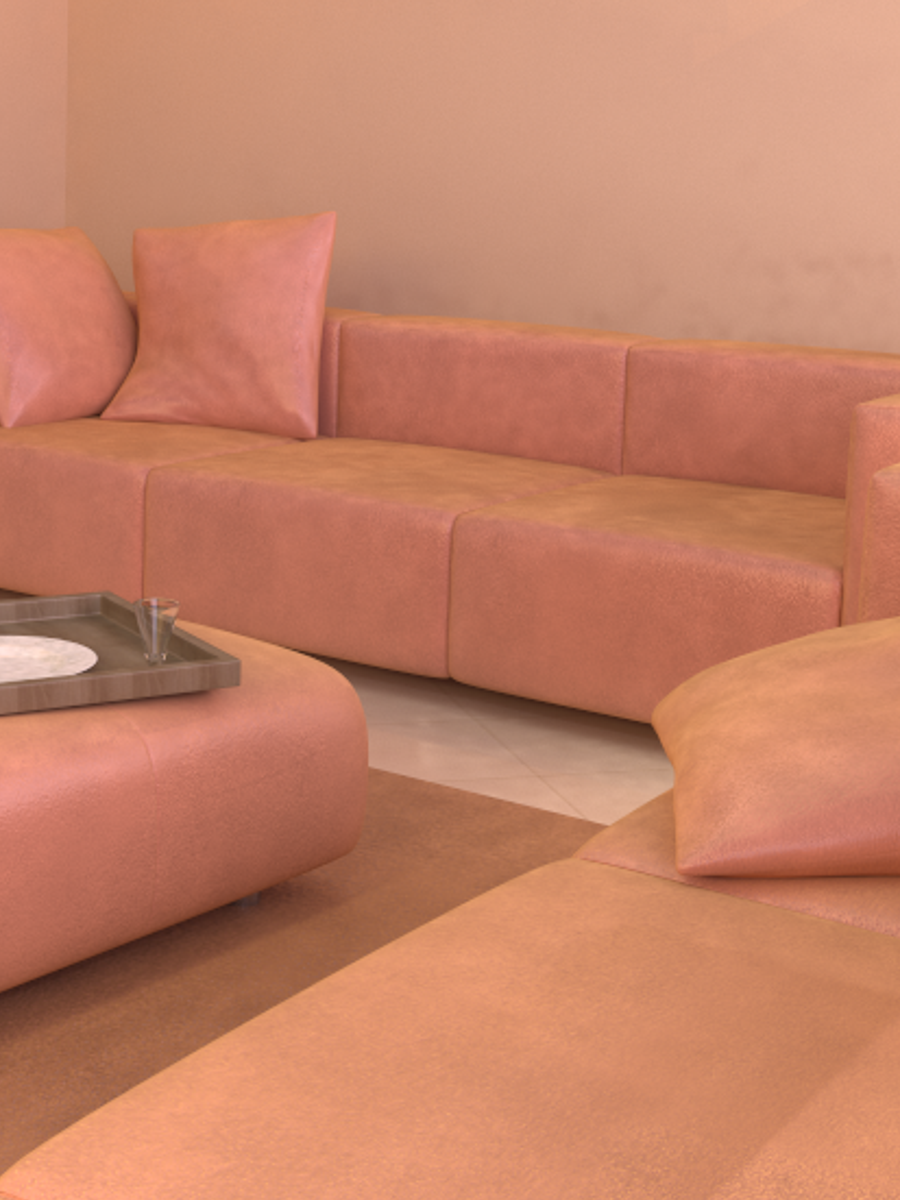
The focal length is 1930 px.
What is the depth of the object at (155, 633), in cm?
250.1
